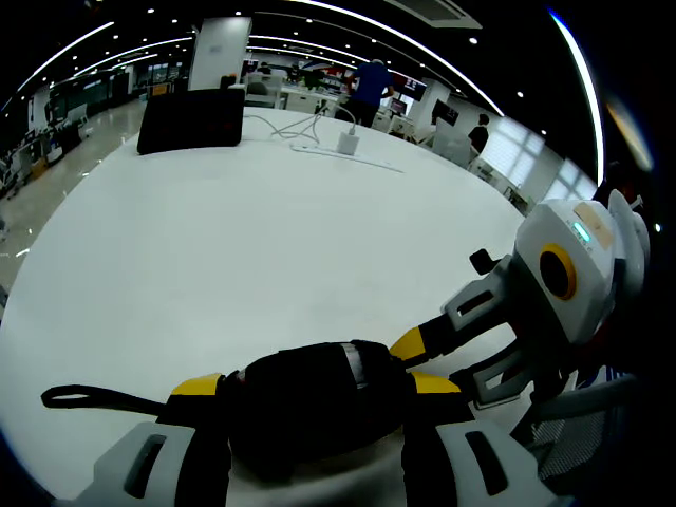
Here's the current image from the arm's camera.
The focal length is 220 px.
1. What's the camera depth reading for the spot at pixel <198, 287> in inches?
It's 6.4 in away.
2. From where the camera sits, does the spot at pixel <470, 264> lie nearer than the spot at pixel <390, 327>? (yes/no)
No
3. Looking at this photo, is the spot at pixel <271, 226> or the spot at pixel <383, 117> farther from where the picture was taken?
I'd go with the spot at pixel <383, 117>.
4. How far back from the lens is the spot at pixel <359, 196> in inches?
Looks like 13.7 in.
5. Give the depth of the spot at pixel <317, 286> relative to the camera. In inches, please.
Close to 7.9 in.
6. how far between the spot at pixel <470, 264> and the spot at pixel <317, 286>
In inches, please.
Straight line: 10.9 in.
